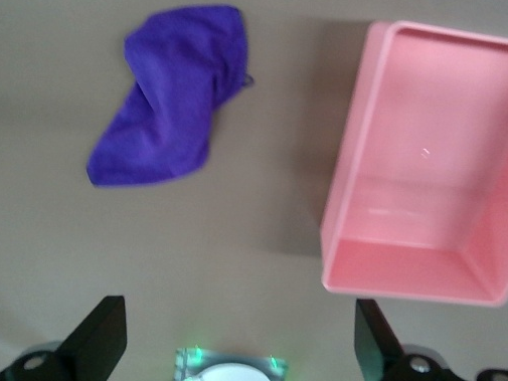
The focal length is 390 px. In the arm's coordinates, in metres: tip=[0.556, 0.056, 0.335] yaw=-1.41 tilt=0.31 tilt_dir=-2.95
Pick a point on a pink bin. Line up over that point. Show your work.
Pink bin: pixel (465, 145)
Spot straight below the gripper: (254, 96)
Gap right in the picture: about 0.272 m
Gap up in the picture: about -0.067 m
Picture right, in the arm's axes = (cos(yaw), sin(yaw)) = (cos(-1.41), sin(-1.41)) = (0.160, -0.987)
Picture up, in the arm's axes = (-sin(yaw), cos(yaw)) = (0.987, 0.160)
Move = gap right * picture right + gap up * picture up = 0.272 * (0.160, -0.987) + (-0.067) * (0.987, 0.160) = (-0.023, -0.279) m
Goal = tip + move = (0.556, 0.056) + (-0.023, -0.279) = (0.533, -0.223) m
Length of the move = sqrt((-0.023)^2 + (-0.279)^2) = 0.280 m
Lined up to begin with (within 0.02 m)? 0.280 >= 0.02, so no
